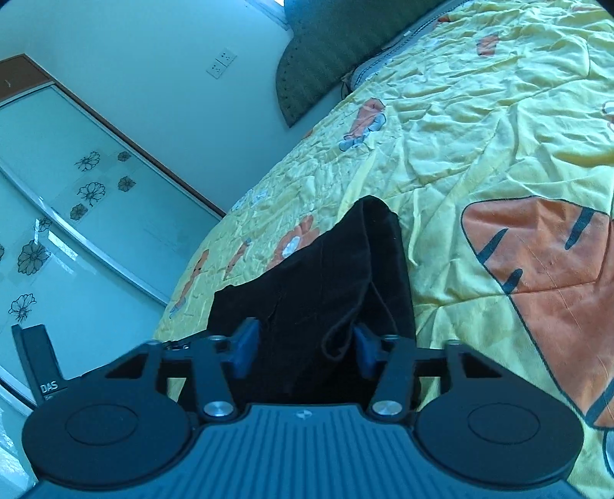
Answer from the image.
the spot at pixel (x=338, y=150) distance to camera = 0.453 meters
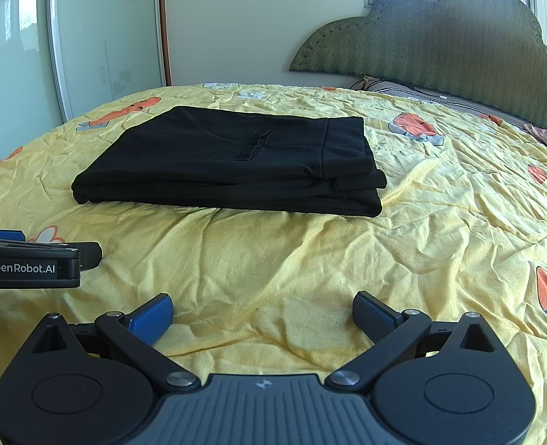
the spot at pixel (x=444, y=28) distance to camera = 0.968 meters
